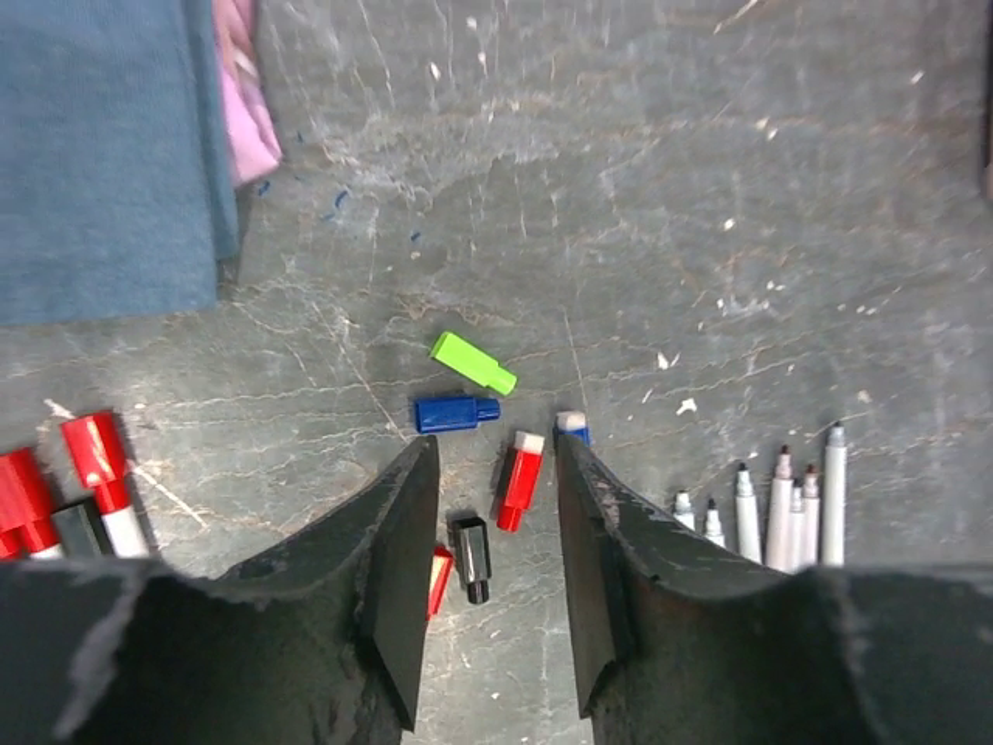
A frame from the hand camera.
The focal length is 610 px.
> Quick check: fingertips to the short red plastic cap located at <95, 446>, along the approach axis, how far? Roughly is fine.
Approximately 3 cm.
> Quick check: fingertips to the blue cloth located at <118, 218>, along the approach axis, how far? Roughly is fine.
Approximately 8 cm.
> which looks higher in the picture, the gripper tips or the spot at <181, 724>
The gripper tips are higher in the picture.
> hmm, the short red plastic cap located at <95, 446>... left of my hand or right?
I'd say left.
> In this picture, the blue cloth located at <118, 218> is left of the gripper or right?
Looks like left.
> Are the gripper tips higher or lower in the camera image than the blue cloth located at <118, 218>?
The gripper tips are lower in the camera image.
